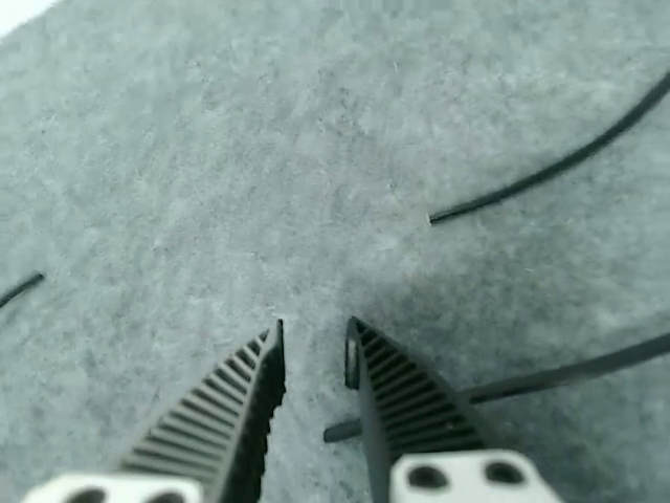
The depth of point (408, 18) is 0.204 meters.
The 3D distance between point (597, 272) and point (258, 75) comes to 0.162 meters.
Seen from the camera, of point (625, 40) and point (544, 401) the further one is point (625, 40).
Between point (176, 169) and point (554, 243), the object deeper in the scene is point (176, 169).
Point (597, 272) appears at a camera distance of 0.147 meters.
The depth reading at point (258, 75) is 0.217 meters.
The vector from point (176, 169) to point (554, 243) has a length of 0.157 meters.
